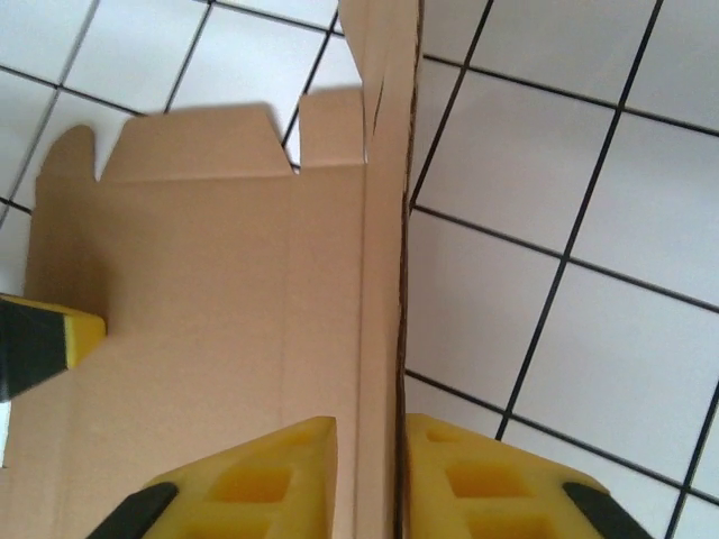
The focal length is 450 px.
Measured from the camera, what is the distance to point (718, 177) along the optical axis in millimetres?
257

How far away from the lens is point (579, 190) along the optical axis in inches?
10.65

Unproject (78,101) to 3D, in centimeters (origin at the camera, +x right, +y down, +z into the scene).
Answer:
(-22.1, -13.6, 34.6)

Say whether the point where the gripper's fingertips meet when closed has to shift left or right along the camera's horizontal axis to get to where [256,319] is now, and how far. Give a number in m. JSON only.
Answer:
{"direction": "left", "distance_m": 0.071}

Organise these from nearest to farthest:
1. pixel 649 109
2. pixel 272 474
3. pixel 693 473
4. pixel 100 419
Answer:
pixel 272 474
pixel 693 473
pixel 649 109
pixel 100 419

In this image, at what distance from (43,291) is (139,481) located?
15.9cm

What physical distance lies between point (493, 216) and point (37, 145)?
0.353 meters

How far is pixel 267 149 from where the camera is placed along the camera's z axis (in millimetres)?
311

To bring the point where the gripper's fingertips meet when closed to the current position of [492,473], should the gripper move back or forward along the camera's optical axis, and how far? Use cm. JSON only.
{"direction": "back", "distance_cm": 2.3}

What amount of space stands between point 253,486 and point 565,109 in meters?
0.288

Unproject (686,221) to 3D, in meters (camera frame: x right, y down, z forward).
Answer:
(0.192, -0.031, 0.257)

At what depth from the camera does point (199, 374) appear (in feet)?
0.986

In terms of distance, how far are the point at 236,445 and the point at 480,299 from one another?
18.7 cm

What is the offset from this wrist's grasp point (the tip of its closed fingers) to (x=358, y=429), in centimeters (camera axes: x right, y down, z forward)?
(-0.2, 6.3, 18.5)

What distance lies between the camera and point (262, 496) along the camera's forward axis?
72 mm

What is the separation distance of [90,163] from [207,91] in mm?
107

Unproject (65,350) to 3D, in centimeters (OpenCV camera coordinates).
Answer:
(-18.4, 4.8, 27.6)

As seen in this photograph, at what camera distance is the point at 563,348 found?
262 millimetres

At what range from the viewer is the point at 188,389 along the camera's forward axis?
0.301 meters

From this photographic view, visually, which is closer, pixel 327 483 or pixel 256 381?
pixel 327 483

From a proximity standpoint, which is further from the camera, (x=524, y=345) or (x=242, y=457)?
(x=524, y=345)

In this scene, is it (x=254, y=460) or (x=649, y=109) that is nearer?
(x=254, y=460)

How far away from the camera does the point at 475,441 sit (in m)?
0.076

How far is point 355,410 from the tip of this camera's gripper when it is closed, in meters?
0.193

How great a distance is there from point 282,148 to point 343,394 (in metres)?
0.172

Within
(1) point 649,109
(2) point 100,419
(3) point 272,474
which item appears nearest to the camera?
(3) point 272,474

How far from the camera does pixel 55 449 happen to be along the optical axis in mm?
312
